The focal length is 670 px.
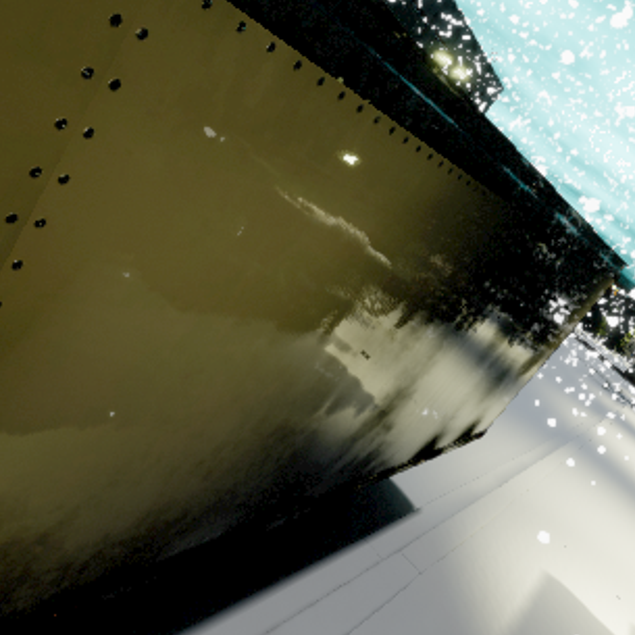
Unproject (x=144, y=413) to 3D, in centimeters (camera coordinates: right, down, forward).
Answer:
(-61, 35, 244)

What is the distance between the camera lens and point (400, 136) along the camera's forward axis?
237 centimetres

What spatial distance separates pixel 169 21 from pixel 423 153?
132 cm

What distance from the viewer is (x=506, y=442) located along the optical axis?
15622 millimetres

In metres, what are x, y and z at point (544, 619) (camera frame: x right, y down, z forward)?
(2.88, 3.81, 8.03)

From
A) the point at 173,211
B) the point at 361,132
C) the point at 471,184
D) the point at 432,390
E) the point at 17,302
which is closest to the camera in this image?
the point at 17,302

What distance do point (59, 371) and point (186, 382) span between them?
0.59m

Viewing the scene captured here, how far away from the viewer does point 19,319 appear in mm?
1737

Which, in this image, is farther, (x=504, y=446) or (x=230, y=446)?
(x=504, y=446)

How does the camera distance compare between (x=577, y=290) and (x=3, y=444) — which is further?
(x=577, y=290)

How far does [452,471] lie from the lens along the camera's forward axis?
1141cm

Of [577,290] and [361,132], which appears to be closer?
[361,132]

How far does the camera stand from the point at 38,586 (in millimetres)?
2771

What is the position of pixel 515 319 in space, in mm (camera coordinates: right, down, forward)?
(1694, 26, 5508)

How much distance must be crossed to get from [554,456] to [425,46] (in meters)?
42.3

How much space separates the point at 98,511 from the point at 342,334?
1.30 metres

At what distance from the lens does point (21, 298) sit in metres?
1.70

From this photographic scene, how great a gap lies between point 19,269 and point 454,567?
7.21m

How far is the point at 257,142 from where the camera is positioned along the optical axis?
1.89 metres

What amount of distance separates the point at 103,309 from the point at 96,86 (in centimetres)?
67

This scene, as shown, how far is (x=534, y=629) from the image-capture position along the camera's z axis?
25.0 feet

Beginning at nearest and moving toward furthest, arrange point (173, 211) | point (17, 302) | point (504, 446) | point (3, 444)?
point (17, 302)
point (173, 211)
point (3, 444)
point (504, 446)

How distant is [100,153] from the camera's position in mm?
1565
